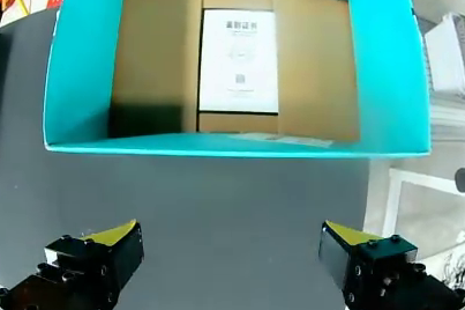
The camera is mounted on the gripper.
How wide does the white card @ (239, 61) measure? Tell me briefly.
115mm or so.
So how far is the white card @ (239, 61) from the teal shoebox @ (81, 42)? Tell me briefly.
About 224mm.
